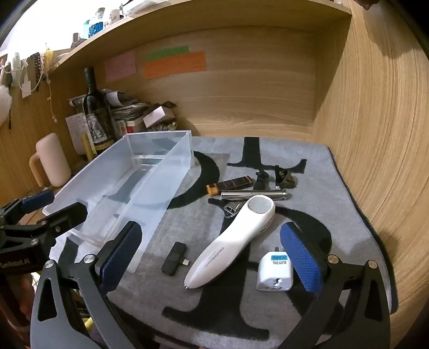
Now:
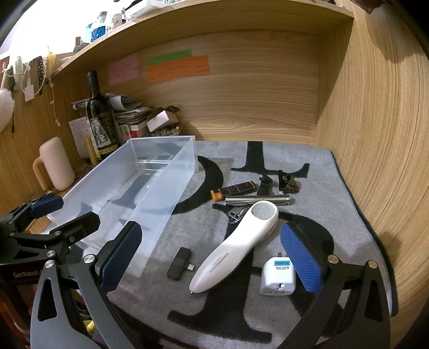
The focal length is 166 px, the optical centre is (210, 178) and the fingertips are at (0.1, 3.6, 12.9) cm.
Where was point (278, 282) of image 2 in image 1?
[275, 277]
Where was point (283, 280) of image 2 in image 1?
[280, 275]
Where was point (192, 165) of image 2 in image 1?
[188, 160]
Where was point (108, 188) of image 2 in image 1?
[104, 184]
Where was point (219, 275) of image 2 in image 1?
[214, 270]
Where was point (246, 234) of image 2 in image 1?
[242, 228]
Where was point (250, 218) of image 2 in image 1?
[246, 212]
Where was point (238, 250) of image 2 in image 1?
[233, 245]
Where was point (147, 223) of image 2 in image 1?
[142, 218]
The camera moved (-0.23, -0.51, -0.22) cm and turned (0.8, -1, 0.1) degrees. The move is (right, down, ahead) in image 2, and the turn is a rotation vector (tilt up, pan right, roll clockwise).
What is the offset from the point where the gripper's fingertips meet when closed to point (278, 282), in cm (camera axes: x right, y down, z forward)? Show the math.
Match in image 1: (275, 277)
Lens distortion: too large to triangulate
Estimated depth ≈ 11.6 cm
Right of the camera ≈ 6.0 cm
Down from the camera ≈ 9.1 cm
From the fingertips = (right, down, depth) − fingertips = (6.0, 9.1, 11.6) − (0.1, 3.6, 12.9) = (5.9, 5.5, -1.3) cm
Between the fingers? no
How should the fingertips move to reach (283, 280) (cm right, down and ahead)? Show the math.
Match in image 1: (280, 275)
Lens distortion: too large to triangulate
Estimated depth ≈ 11.6 cm
Right of the camera ≈ 6.5 cm
Down from the camera ≈ 9.1 cm
From the fingertips = (right, down, depth) − fingertips = (6.5, 9.1, 11.6) − (0.1, 3.6, 12.9) = (6.4, 5.5, -1.3) cm
Between the fingers? no
